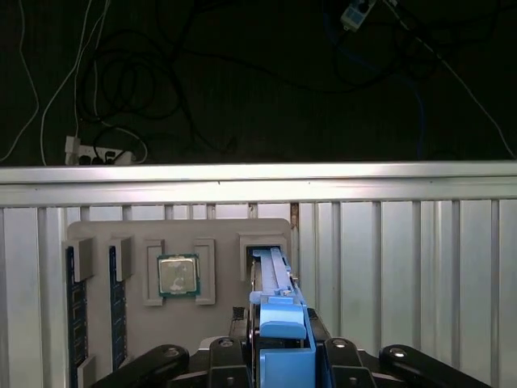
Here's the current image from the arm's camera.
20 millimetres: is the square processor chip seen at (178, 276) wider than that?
Yes
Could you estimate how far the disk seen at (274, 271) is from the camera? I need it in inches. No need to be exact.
~8 inches
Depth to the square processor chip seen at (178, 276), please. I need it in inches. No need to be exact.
~11 inches
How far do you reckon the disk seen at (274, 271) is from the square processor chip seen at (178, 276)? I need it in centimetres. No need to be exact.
~12 centimetres
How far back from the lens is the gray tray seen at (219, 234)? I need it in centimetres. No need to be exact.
~30 centimetres
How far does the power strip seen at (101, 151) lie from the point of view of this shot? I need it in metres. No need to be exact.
~1.12 metres
